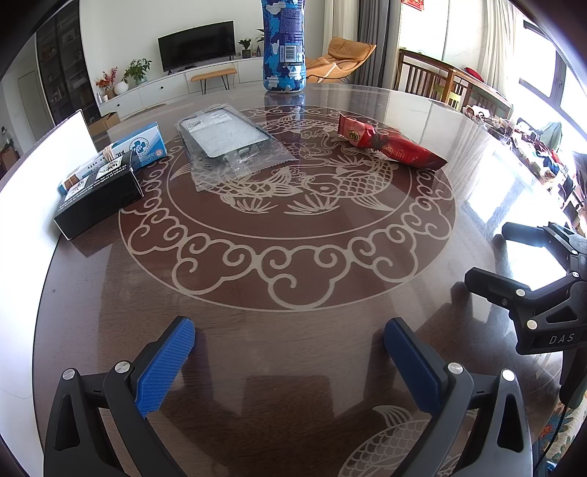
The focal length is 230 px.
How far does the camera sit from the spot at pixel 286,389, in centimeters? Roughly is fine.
Approximately 10 centimeters
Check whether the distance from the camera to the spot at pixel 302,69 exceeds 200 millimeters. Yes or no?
Yes
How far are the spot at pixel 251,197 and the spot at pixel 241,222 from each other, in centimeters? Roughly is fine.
Approximately 3 centimeters
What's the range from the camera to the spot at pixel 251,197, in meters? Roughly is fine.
Approximately 0.17 meters
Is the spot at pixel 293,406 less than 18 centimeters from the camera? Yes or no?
Yes
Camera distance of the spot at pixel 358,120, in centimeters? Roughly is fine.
Approximately 28 centimeters
